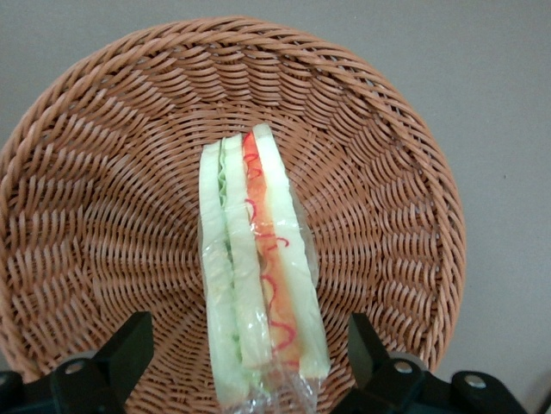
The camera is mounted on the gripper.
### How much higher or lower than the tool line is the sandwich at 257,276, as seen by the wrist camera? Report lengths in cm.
2.7 up

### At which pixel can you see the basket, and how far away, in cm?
95,172, 23.1 centimeters

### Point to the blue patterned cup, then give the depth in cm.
not visible

